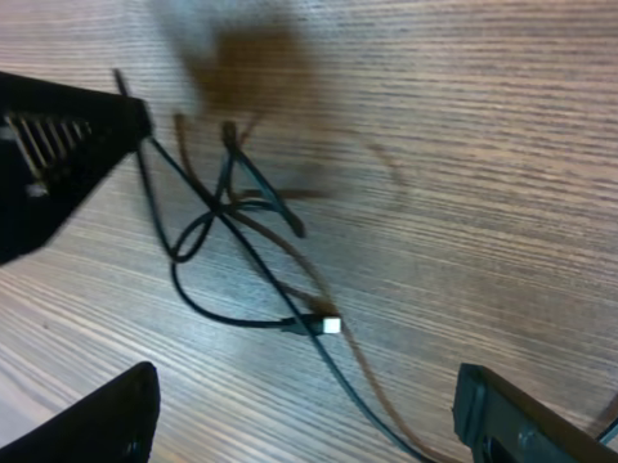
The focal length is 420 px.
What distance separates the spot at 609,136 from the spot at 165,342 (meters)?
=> approx. 0.25 meters
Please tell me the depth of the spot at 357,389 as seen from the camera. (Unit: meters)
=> approx. 0.20 meters
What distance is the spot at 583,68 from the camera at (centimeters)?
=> approx. 13 centimeters
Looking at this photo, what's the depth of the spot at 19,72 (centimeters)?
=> approx. 26 centimeters
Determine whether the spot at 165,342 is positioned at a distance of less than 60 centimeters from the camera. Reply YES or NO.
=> YES
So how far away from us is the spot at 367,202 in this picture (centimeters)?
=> approx. 18 centimeters
